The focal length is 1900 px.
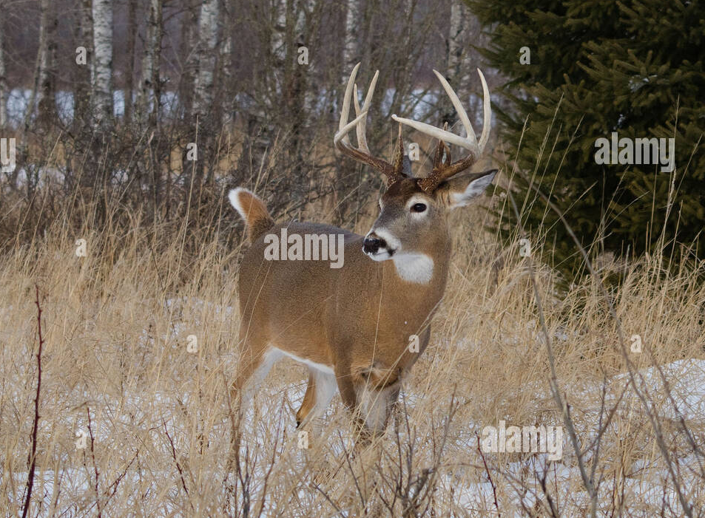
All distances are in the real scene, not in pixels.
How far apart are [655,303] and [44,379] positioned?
3.95 metres

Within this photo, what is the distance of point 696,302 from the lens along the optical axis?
39.2 ft

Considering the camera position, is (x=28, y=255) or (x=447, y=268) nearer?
(x=447, y=268)

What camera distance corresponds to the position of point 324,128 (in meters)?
21.8

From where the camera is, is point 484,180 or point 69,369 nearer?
point 484,180

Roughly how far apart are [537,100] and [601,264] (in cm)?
139

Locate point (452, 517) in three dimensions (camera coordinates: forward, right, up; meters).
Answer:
(6.91, 0.36, -0.94)

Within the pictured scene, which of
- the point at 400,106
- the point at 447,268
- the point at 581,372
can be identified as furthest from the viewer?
the point at 400,106

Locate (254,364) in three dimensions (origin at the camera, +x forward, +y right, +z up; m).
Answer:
(9.34, -0.48, -0.52)

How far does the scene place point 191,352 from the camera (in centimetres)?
1035

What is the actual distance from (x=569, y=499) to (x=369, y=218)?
40.0 ft

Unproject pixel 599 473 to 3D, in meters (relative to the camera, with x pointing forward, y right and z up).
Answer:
(8.10, 1.05, -0.91)

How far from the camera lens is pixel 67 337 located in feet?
33.8

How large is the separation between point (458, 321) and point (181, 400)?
3.54 meters

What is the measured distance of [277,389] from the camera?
35.7 ft

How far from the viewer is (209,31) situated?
23344mm

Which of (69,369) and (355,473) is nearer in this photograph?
(355,473)

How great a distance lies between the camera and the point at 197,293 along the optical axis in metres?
13.5

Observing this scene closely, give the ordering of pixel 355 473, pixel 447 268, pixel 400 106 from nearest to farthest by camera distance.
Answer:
1. pixel 355 473
2. pixel 447 268
3. pixel 400 106

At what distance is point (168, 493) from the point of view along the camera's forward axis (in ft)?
23.2

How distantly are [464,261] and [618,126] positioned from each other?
288 cm

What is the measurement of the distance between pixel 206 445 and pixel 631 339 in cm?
422

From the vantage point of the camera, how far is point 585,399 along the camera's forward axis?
9.92 m
